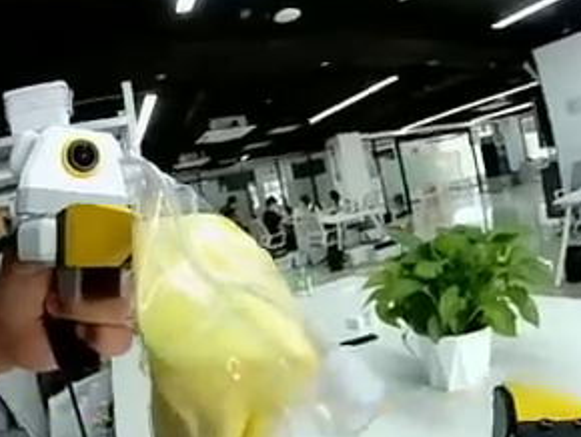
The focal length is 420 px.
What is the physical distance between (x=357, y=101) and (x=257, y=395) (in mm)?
5970

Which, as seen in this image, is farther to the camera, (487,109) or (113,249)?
(487,109)

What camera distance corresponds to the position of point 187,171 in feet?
18.86

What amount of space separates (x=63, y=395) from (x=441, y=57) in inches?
183.47

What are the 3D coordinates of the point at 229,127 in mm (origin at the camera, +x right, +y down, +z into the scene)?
(-787, -1193, 5386)

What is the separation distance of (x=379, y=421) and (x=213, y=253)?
0.72 meters

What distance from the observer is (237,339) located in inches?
3.52

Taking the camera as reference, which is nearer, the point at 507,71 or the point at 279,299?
the point at 279,299

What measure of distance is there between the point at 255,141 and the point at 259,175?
489 millimetres

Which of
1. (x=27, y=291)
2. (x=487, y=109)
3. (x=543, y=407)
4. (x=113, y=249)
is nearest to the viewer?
(x=543, y=407)

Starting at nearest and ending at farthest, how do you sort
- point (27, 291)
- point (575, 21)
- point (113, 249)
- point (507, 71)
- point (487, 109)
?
point (113, 249)
point (27, 291)
point (575, 21)
point (507, 71)
point (487, 109)

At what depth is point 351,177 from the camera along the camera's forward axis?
5.70 metres

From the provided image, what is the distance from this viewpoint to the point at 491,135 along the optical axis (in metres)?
5.47

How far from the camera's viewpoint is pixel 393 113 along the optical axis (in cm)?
587.1

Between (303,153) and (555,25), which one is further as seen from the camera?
(303,153)

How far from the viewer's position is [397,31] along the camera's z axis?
3866 millimetres

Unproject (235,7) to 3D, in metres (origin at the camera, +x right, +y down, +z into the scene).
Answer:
(-0.396, -1.640, 2.964)

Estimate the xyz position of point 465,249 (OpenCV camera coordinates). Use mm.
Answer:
(310, 55, 699)

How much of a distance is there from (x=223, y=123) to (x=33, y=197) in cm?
537.2

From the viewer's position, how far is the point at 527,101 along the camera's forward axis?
5.15m

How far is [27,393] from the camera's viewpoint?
3.705 feet

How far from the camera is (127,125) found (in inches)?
82.03

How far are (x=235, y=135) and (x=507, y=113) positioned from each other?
3883mm
